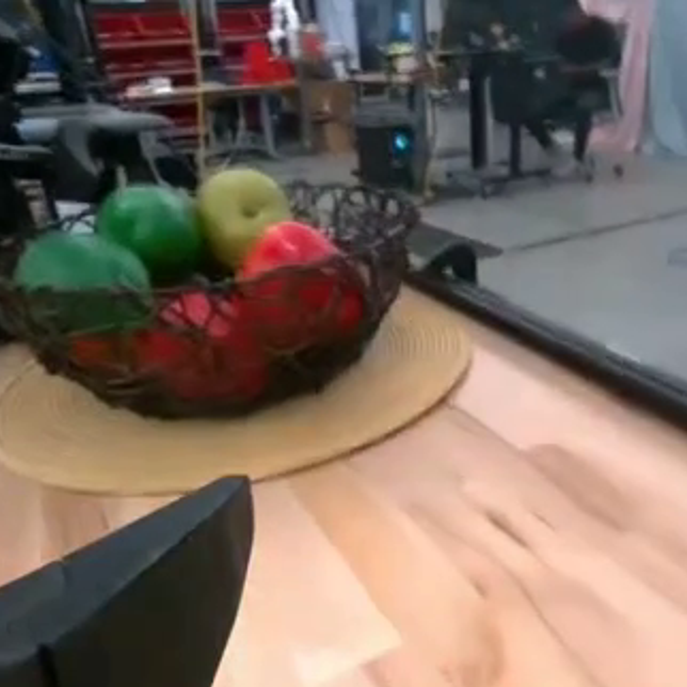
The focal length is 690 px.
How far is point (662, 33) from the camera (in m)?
4.781
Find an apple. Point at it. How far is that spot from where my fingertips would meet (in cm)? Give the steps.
Where the fingertips would meet: pixel (490, 504), depth ≈ 10.9 cm
Apple: pixel (244, 203), depth ≈ 51.2 cm
Ahead = object depth - fingertip depth = 51.2 - 10.9 = 40.3 cm
Right of the fingertips ≈ -14.3 cm
Down from the fingertips ≈ -15.4 cm
Distance = √(ahead² + right² + down²) = √(40.3² + (-14.3)² + (-15.4)²) = 45.5 cm
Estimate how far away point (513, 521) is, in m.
0.335
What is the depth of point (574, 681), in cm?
24.9
